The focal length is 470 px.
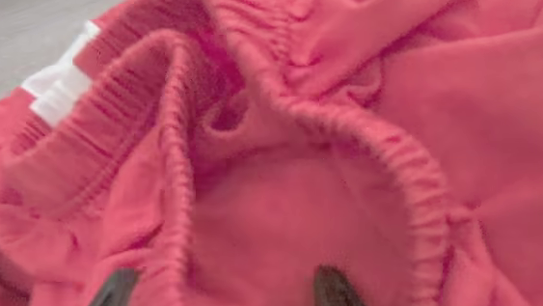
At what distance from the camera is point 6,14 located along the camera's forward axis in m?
1.384

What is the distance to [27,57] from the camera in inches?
45.99

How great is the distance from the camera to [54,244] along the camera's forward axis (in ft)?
0.397

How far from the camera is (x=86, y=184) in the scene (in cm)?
12.5

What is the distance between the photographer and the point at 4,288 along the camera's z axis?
11.5cm
